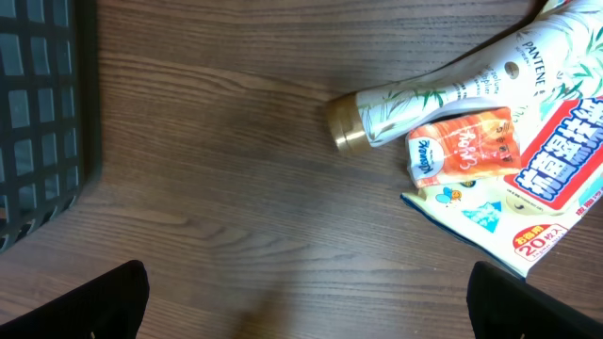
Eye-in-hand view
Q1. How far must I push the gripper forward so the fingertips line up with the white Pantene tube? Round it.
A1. 14 cm

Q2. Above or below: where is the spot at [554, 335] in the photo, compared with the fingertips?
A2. Below

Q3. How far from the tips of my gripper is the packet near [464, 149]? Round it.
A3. 19 cm

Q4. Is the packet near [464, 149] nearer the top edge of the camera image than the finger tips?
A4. Yes

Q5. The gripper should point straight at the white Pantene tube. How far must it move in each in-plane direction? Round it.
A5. Right by 16 cm; up by 5 cm

